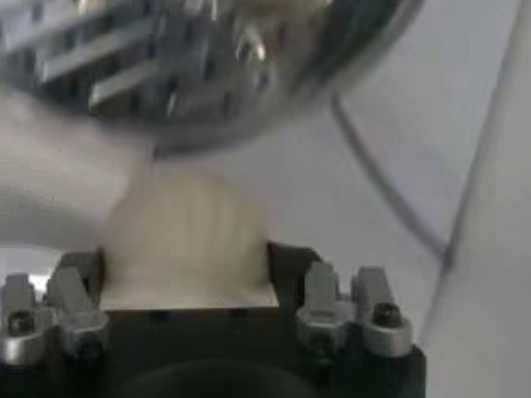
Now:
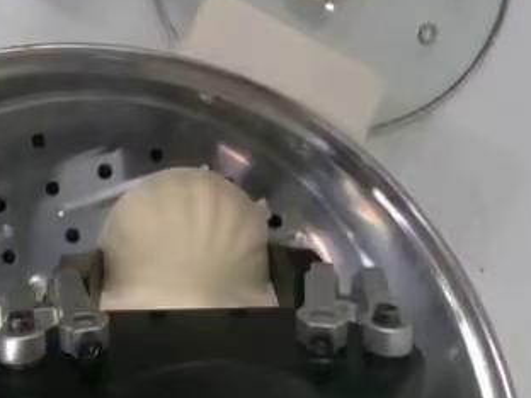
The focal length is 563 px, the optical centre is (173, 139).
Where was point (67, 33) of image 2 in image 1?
out of view
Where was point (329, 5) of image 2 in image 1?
out of view
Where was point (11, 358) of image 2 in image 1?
on the gripper
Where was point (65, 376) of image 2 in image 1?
on the gripper
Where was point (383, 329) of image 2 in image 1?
on the gripper
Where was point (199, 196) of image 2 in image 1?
moved
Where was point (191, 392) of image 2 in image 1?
on the gripper
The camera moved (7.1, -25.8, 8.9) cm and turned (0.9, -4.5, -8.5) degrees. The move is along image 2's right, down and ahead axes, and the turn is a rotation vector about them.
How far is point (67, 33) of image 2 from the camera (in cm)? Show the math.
Same point in image 1: out of view, so can't triangulate
Estimated depth: about 40.9 cm
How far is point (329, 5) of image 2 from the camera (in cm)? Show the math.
Same point in image 1: out of view, so can't triangulate
Estimated depth: about 42.7 cm
